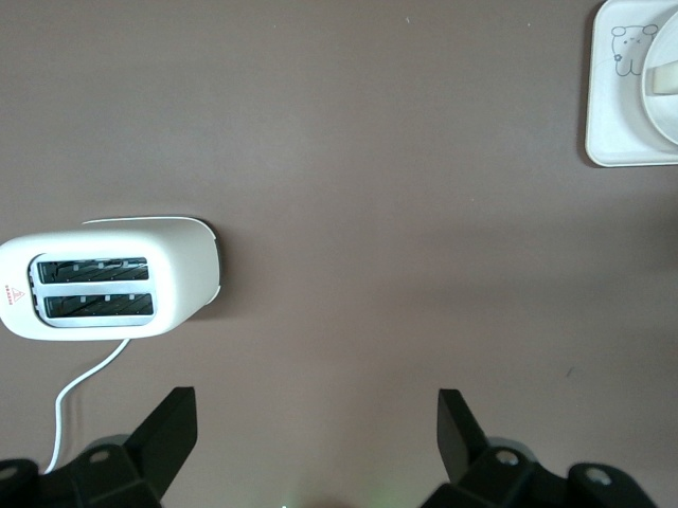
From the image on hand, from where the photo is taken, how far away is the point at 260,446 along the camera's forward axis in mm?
669

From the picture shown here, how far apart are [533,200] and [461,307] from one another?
188 mm

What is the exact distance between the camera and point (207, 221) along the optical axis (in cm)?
60.8

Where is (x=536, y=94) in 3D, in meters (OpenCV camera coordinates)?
(0.271, -0.229, 0.568)

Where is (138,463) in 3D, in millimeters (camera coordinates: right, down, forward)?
(-56, 56, 112)

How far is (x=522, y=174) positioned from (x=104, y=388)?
72.7cm

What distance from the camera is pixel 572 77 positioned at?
563 millimetres

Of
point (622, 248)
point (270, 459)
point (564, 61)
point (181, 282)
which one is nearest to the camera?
point (181, 282)

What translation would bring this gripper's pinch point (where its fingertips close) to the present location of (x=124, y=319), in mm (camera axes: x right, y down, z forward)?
(-246, 9, 315)

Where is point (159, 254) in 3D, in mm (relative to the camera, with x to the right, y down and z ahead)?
(-203, -4, 453)

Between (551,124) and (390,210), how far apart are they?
0.255 meters

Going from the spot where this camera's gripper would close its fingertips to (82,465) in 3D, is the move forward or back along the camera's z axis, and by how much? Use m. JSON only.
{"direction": "back", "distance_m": 0.063}

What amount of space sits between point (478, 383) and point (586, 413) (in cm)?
18.2

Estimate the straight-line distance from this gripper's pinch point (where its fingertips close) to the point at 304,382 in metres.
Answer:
0.504

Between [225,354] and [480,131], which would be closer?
[480,131]

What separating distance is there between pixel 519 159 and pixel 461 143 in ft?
0.285

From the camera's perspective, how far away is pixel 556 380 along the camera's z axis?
0.639 meters

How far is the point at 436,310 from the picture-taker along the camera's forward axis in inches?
24.56

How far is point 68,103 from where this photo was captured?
0.582 m

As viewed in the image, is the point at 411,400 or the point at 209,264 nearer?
the point at 209,264

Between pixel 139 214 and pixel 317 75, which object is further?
pixel 139 214

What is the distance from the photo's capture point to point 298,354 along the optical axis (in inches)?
25.20

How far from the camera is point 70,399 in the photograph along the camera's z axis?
66.1cm

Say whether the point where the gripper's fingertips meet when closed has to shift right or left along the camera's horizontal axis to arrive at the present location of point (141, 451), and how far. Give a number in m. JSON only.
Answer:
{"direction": "left", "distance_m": 0.046}

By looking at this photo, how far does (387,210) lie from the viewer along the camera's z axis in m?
0.599

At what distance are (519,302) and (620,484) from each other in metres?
0.565

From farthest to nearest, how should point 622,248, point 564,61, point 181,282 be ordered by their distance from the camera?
point 622,248
point 564,61
point 181,282
